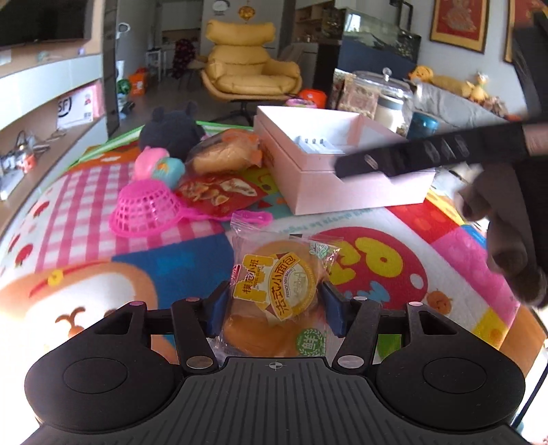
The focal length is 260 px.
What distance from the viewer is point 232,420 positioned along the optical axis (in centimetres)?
4.1

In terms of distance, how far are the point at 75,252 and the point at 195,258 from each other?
0.386ft

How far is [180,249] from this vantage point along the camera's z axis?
0.687 feet

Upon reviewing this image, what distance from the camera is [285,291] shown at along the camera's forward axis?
0.13 m

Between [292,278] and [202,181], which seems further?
[202,181]

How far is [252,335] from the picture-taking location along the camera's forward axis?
0.11 metres

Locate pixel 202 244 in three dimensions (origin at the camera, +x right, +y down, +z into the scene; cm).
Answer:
(-6.2, 1.6, 21.8)

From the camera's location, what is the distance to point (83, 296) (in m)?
0.15

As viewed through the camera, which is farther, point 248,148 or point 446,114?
point 446,114

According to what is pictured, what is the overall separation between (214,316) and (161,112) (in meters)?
0.28

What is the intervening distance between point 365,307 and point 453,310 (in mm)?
155

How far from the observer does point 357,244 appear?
0.24 meters

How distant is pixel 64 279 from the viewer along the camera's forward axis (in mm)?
158

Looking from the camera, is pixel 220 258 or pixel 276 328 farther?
pixel 220 258

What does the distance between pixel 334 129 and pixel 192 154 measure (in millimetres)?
262

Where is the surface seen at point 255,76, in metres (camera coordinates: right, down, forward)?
(-0.138, -1.094, 1.652)

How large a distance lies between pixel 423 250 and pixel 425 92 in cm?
232.7

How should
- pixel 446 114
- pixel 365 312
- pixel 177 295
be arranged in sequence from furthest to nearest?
pixel 446 114
pixel 177 295
pixel 365 312

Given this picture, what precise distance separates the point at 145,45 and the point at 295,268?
5.37 meters

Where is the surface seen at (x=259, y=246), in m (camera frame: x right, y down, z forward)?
(-0.009, 0.012, 0.145)

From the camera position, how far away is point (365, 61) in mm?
1861

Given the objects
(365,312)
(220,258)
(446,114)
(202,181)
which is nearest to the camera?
(365,312)

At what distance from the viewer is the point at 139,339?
0.214ft
